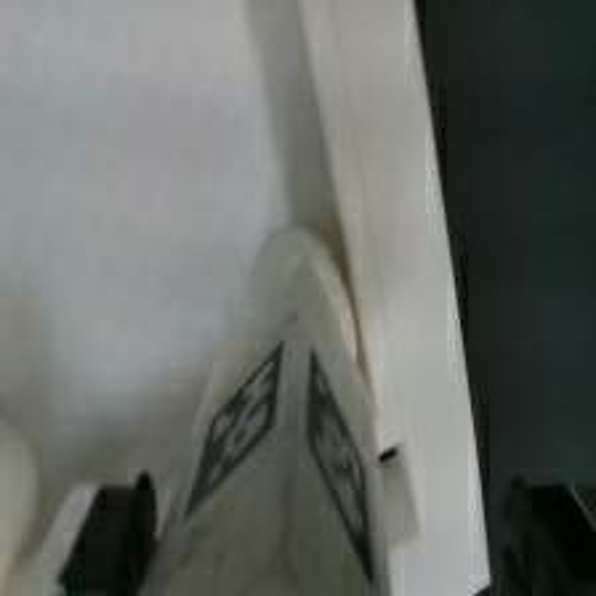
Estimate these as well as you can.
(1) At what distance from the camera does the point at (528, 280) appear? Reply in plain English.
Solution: The z-distance from the camera to the point at (528, 280) is 15.2 cm.
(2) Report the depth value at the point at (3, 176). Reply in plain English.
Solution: The estimated depth of the point at (3, 176) from the camera is 13.5 cm.
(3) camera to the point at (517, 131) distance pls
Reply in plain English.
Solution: From the look of it, the point at (517, 131) is 14.4 cm from the camera.
